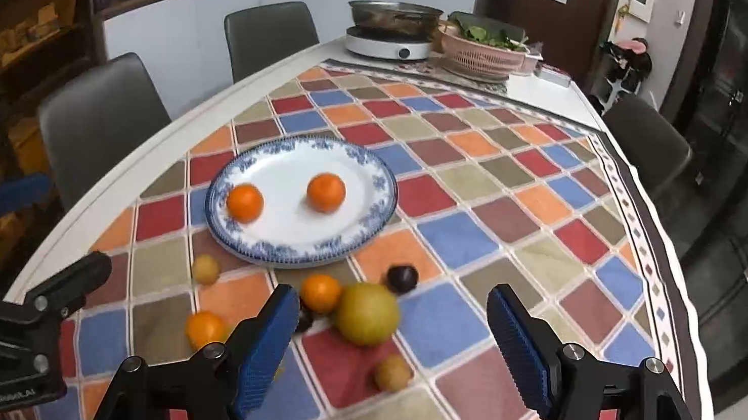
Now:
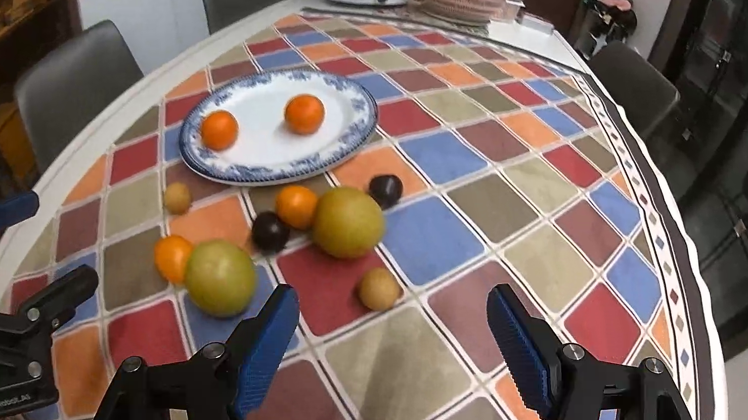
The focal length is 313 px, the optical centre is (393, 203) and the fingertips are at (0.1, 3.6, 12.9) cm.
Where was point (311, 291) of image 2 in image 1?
[331, 369]
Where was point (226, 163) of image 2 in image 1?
[252, 239]
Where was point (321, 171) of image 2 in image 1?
[343, 256]
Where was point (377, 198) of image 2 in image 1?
[394, 287]
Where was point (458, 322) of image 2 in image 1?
[461, 401]
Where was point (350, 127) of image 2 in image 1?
[371, 209]
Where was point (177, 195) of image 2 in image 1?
[205, 268]
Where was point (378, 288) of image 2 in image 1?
[391, 372]
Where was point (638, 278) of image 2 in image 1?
[635, 352]
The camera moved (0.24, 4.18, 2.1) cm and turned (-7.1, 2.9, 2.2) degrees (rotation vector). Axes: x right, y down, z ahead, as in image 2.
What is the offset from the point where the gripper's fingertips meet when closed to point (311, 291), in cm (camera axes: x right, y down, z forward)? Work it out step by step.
Same point in image 1: (331, 369)
Lens distortion: too large to triangulate
Depth ≈ 19.6 cm
Right of the camera ≈ -5.4 cm
Down from the camera ≈ 5.8 cm
From the fingertips = (right, down, depth) − fingertips = (-5.4, 5.8, 19.6) − (0.1, 3.6, 12.9) = (-5.5, 2.2, 6.7) cm
Between the fingers? no
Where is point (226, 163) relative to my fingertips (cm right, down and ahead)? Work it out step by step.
Same point in image 1: (252, 239)
Lens distortion: too large to triangulate
Depth ≈ 25.2 cm
Right of the camera ≈ -15.1 cm
Down from the camera ≈ -3.6 cm
From the fingertips = (right, down, depth) − fingertips = (-15.1, -3.6, 25.2) − (0.1, 3.6, 12.9) = (-15.2, -7.2, 12.3) cm
Between the fingers? no
